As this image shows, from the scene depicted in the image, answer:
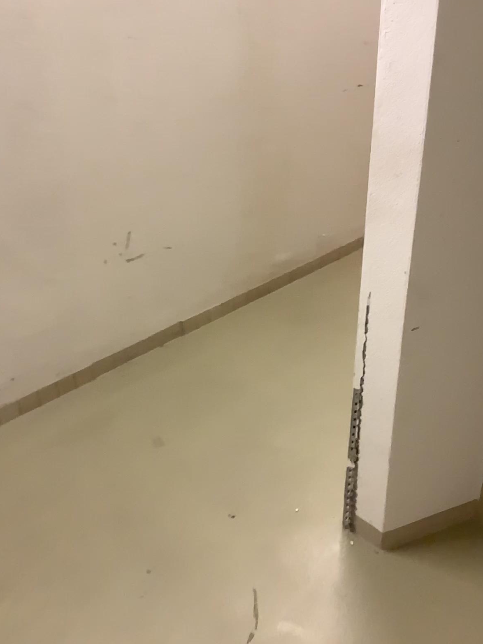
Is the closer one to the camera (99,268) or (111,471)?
(111,471)

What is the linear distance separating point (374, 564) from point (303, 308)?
4.63 ft

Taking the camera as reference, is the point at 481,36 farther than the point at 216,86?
No

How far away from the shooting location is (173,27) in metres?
2.22

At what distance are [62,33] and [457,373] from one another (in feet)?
4.83

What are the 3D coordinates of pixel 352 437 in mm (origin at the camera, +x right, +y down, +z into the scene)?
(281, 294, 1681)

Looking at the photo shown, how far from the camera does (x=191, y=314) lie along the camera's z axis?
279 centimetres

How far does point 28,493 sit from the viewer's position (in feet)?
6.44

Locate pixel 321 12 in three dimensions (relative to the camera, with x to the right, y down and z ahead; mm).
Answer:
(327, -1266, 2700)

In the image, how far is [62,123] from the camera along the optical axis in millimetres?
2044

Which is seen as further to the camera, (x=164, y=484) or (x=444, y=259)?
(x=164, y=484)

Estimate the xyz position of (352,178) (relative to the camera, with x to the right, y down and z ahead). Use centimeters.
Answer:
(55, -72, 331)

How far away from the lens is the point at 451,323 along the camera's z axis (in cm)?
146

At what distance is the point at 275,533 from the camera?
1805mm

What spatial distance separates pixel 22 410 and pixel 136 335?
20.7 inches

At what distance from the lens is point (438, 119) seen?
1.19 metres

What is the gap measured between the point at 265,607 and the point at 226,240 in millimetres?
1583

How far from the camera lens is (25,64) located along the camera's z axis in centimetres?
189

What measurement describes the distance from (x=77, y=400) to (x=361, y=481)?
113 centimetres

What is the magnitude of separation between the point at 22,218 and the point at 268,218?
3.94ft

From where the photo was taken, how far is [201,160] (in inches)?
99.6

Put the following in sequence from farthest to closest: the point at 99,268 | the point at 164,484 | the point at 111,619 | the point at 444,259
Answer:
the point at 99,268 > the point at 164,484 > the point at 111,619 > the point at 444,259

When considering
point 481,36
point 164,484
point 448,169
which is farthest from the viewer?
point 164,484
